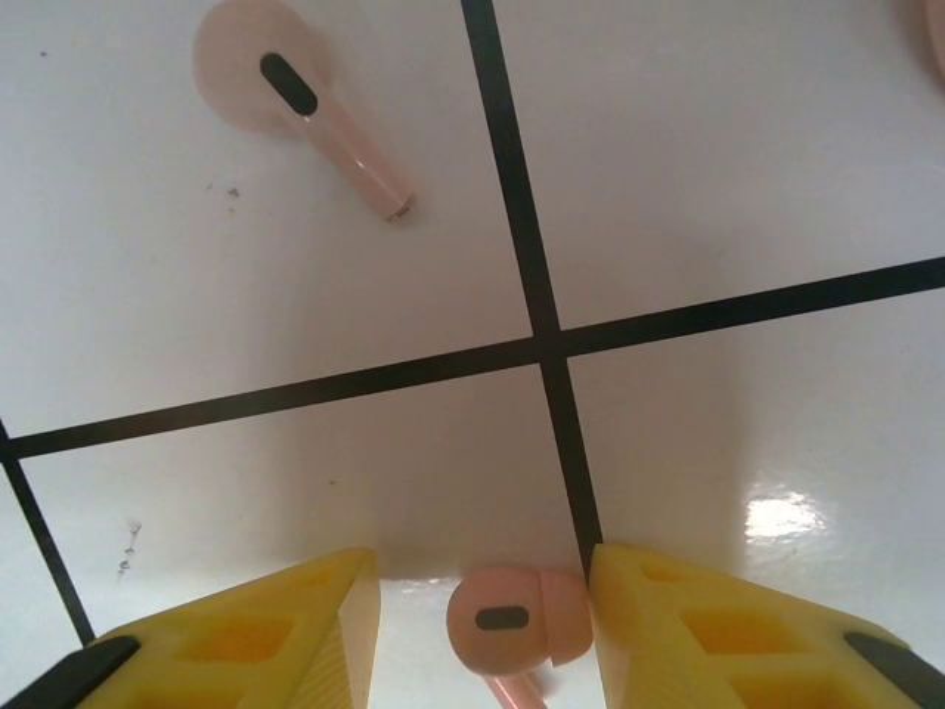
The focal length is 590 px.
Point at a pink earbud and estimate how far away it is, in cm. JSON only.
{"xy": [517, 618], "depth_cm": 8.4}
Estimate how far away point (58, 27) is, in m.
0.083
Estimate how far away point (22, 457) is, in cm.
10.4
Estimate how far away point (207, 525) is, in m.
0.102
